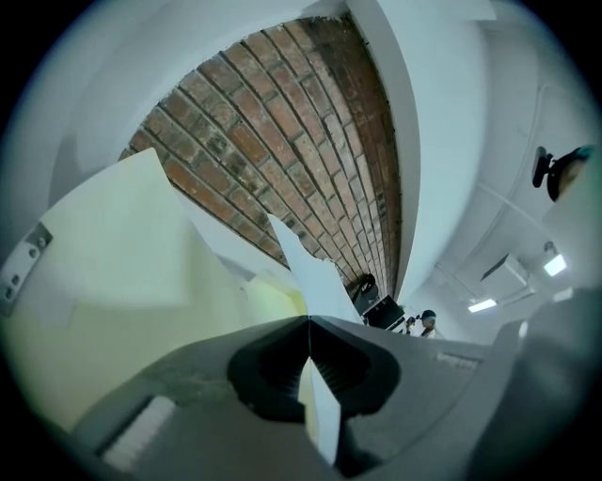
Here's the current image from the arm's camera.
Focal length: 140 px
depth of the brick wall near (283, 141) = 32.7cm
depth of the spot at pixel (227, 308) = 20.3cm
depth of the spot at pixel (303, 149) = 36.2cm
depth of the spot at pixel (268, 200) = 41.0cm
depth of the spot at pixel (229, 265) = 28.8cm
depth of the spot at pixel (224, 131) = 25.6cm
